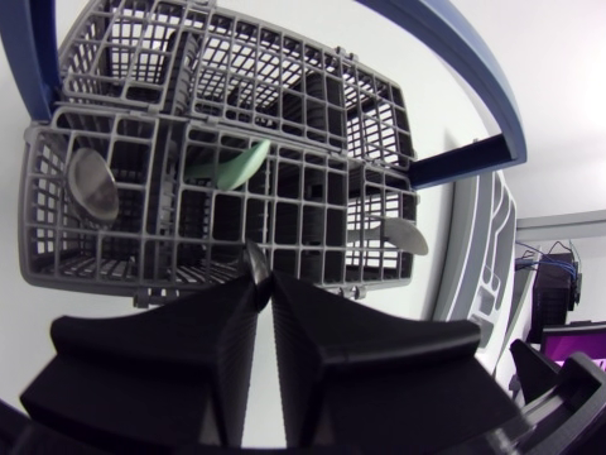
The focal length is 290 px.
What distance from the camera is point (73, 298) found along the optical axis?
0.535ft

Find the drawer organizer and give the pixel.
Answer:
(486,254)

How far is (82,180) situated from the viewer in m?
0.079

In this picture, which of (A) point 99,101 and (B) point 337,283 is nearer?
(A) point 99,101

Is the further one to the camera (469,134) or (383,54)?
(469,134)

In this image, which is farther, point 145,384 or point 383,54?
point 383,54

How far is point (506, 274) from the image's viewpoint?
1.765ft

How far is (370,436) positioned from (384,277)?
143mm

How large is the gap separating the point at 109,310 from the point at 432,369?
8.75 inches

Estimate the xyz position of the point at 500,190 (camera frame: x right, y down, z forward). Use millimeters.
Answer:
(427, -69, 503)

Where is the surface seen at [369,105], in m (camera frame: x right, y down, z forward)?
(0.047, -0.081, 0.177)

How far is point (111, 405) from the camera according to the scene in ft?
0.095

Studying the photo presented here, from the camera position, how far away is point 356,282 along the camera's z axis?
0.504 ft

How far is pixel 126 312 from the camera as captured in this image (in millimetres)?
188

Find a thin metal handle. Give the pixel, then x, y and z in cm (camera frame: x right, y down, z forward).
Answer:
[255, 258], at (-1.8, 1.2, 10.8)

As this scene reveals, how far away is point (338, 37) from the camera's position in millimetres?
333

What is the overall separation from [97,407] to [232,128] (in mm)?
115

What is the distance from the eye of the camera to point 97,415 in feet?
0.086

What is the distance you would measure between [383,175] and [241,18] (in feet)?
0.400
